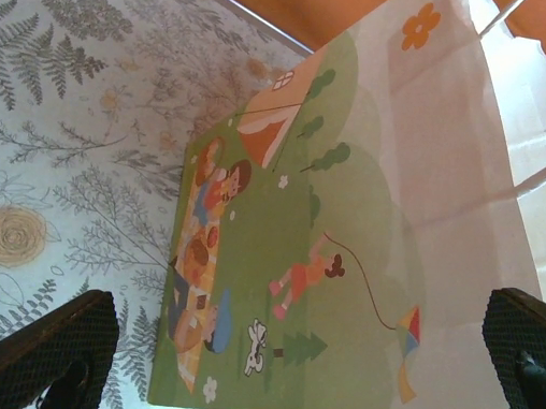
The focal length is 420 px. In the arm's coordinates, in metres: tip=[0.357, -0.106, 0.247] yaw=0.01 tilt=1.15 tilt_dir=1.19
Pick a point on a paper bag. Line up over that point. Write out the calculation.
Paper bag: pixel (354, 198)
Going straight down, the gripper lands at: (44, 375)
Gap right in the picture ≈ 0.076 m
Gap up in the picture ≈ 0.071 m
Picture right, in the arm's axes = (cos(yaw), sin(yaw)) = (cos(0.01), sin(0.01)) = (1.000, 0.010)
Picture up, in the arm's axes = (-sin(yaw), cos(yaw)) = (-0.010, 1.000)
Move = gap right × picture right + gap up × picture up = 0.076 × (1.000, 0.010) + 0.071 × (-0.010, 1.000) = (0.075, 0.072) m
Target = tip + move = (0.357, -0.106) + (0.075, 0.072) = (0.432, -0.034) m
Length of the move = √(0.075² + 0.072²) = 0.104 m
Lined up already (within 0.02 m)? 0.104 ≥ 0.02, so no
